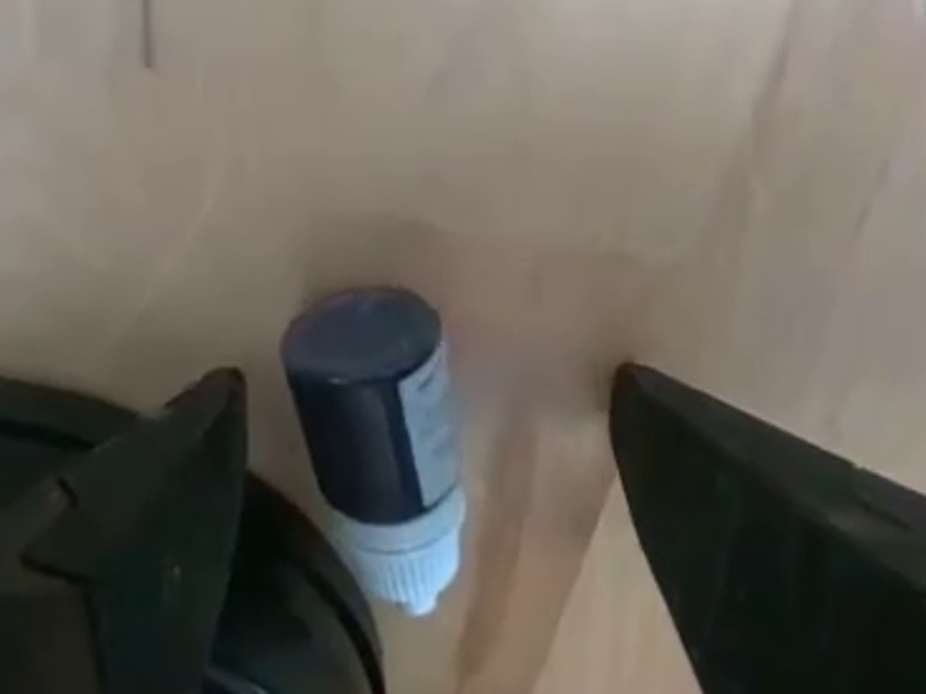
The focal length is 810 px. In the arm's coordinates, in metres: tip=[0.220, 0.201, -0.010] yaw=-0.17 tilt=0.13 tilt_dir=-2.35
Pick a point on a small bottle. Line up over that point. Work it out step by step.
Small bottle: at (366, 345)
Going straight down, the gripper lands at: (433, 411)
Error right in the image ≈ -0.008 m
Error up in the image ≈ 0.018 m
Image right, in the arm's axes = (cos(yaw), sin(yaw)) = (cos(-0.17), sin(-0.17)) = (0.986, -0.169)
Image up, in the arm's axes = (-sin(yaw), cos(yaw)) = (0.169, 0.986)
Move = error right × image right + error up × image up = -0.008 × (0.986, -0.169) + 0.018 × (0.169, 0.986) = (-0.005, 0.019) m
Target = tip + move = (0.220, 0.201) + (-0.005, 0.019) = (0.215, 0.220) m
Distance to move = √((-0.005)² + 0.019²) = 0.01965 m
Lined up already (within 0.02 m)? 0.01965 < 0.02, so yes
